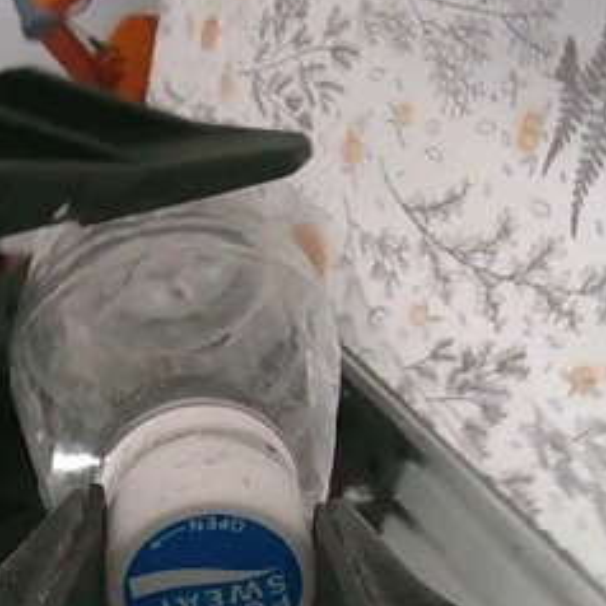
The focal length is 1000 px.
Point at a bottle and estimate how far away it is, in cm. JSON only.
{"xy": [174, 334], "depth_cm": 17.7}
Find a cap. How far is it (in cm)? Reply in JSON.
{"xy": [207, 515], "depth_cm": 13.0}
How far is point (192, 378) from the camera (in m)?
0.168
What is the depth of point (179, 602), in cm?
13.4
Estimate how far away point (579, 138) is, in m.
0.358
